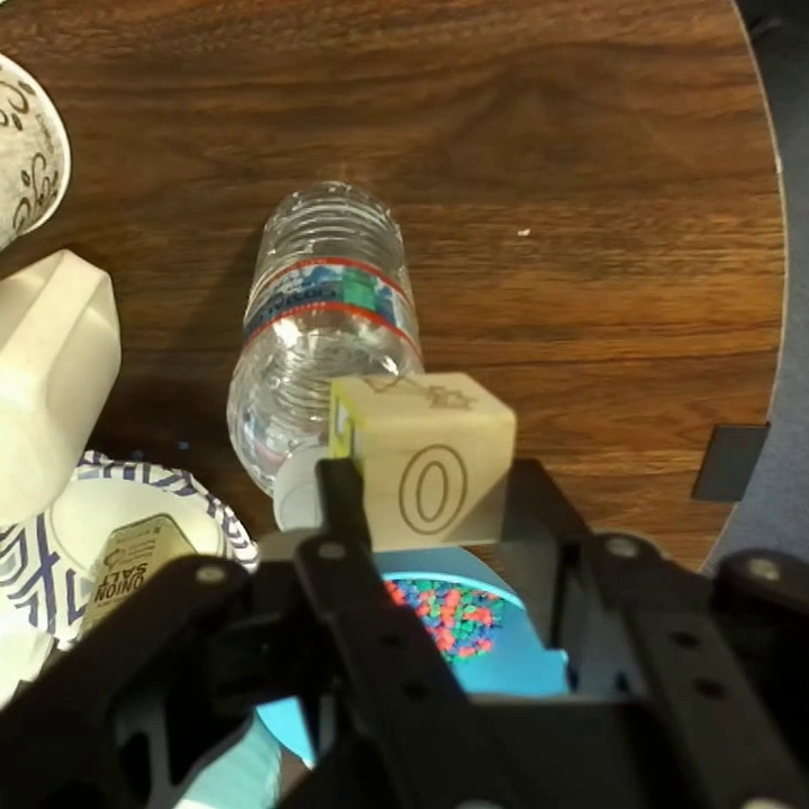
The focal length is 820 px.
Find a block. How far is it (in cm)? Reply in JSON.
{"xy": [420, 425], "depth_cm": 15.6}
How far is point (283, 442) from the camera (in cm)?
24.0
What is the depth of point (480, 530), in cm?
16.6
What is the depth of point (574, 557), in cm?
13.1
